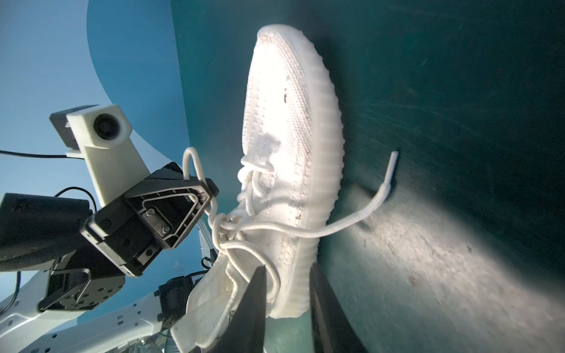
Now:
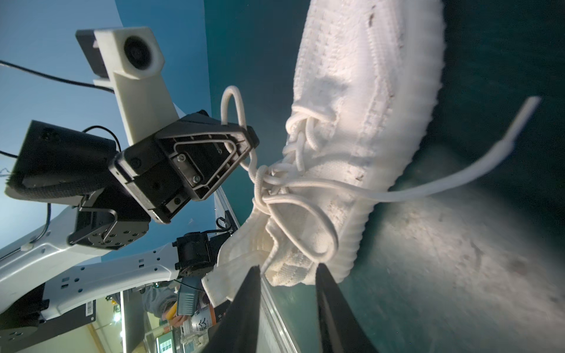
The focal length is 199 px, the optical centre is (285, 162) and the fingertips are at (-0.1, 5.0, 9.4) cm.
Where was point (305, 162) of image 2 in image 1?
[254, 207]
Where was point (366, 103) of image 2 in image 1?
[292, 158]
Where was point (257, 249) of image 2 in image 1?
[226, 290]
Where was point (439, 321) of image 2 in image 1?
[380, 336]
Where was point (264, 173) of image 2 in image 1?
[221, 220]
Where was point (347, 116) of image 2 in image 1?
[281, 168]
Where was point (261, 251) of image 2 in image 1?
[229, 292]
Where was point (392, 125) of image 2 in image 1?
[313, 174]
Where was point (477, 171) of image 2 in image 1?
[372, 207]
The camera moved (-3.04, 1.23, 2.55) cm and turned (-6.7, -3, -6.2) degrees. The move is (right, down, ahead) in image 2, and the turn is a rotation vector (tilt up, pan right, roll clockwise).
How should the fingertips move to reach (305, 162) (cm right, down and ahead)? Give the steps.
Same point in image 1: (254, 207)
Lens distortion: small
Corrected for the turn = (254, 207) rotated by (6.7, 3, 6.2) degrees = (262, 180)
Parallax in x = 262 - 305 = -43 px
Pixels from centre = 262 - 285 = -23 px
Depth = (focal length · move right - pixels from centre · move ahead) / parallax = (199 · (-3.04) - (-23) · 2.55) / (-43) = (-604.96 - (-58.65)) / (-43) = -546.31 / (-43) = 12.7 cm
Right of the camera = (x - centre x) · depth / focal length = (305 - 285) · 12.7 / 199 = 1.3 cm
Down from the camera = (y - centre y) · depth / focal length = (162 - 162) · 12.7 / 199 = 0.0 cm
Offset = (right, down, depth) - fingertips = (1.3, 0.0, 12.7) - (-0.1, 5.0, 9.4) = (1.4, -5.0, 3.3) cm
Between the fingers? no
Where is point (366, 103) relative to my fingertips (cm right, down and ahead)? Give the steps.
Same point in image 1: (292, 158)
Lens distortion: small
Corrected for the turn = (292, 158) rotated by (6.7, 3, 6.2) degrees = (304, 136)
Parallax in x = 304 - 366 = -62 px
Pixels from centre = 304 - 285 = 19 px
Depth = (focal length · move right - pixels from centre · move ahead) / parallax = (199 · (-3.04) - 19 · 2.55) / (-62) = (-604.96 - 48.45) / (-62) = -653.41 / (-62) = 10.5 cm
Right of the camera ≈ 4.3 cm
Down from the camera ≈ -2.9 cm
Offset = (right, down, depth) - fingertips = (4.3, -2.9, 10.5) - (-0.1, 5.0, 9.4) = (4.4, -7.9, 1.1) cm
Between the fingers? no
